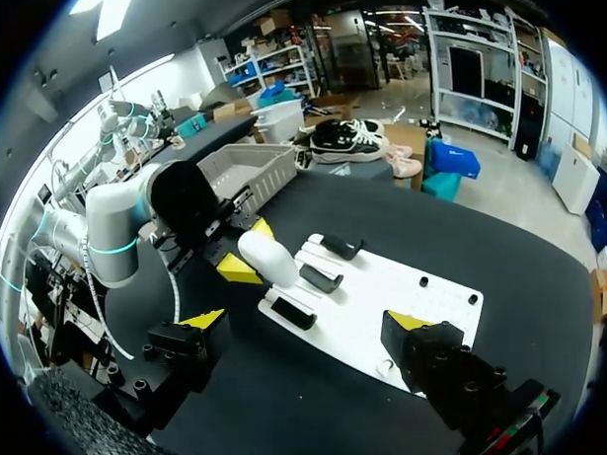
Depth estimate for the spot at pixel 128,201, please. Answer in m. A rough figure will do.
~0.25 metres
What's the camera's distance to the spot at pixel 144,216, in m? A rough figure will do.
~0.28 metres
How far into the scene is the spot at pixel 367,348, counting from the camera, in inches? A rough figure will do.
~8 inches
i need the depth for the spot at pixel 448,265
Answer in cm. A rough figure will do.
~26 centimetres
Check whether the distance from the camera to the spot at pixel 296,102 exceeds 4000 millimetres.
no
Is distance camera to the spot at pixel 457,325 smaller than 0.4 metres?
yes
